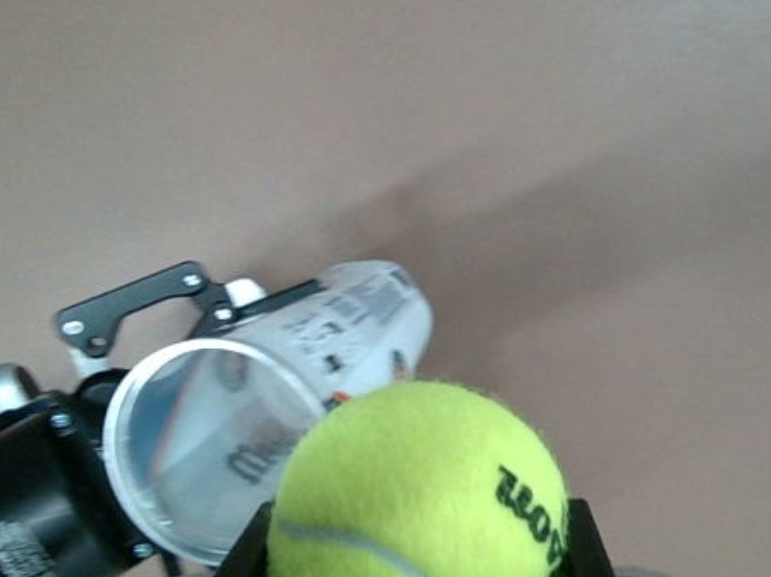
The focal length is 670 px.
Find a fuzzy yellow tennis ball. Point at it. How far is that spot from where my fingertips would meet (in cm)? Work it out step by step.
Where the fingertips would meet: pixel (423, 528), depth ≈ 16.4 cm
Fuzzy yellow tennis ball: pixel (416, 541), depth ≈ 11.5 cm
Forward = object depth − fingertip depth = 11.5 − 16.4 = -4.9 cm
Right of the fingertips ≈ 0.2 cm
Down from the fingertips ≈ -1.5 cm
Straight-line distance = √(forward² + right² + down²) = √((-4.9)² + 0.2² + (-1.5)²) = 5.1 cm
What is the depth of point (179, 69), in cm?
40.0
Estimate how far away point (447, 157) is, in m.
0.393
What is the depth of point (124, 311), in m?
0.266
